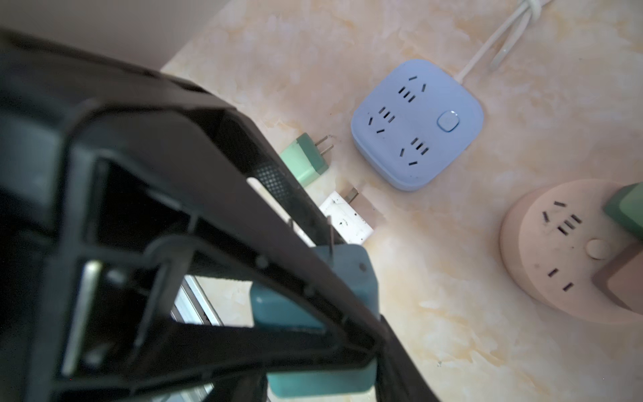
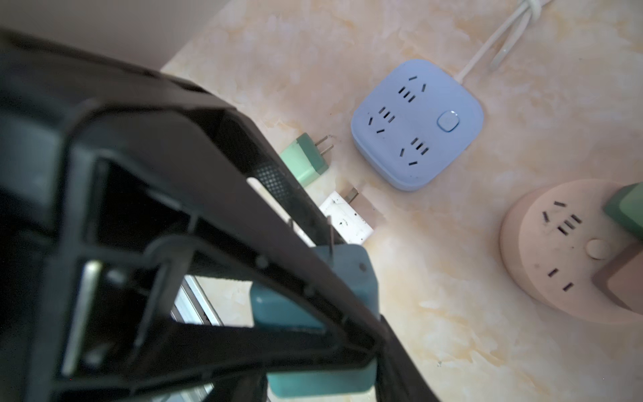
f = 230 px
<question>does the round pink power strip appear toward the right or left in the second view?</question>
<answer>right</answer>
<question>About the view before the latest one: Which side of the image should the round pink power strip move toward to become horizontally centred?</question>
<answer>left</answer>
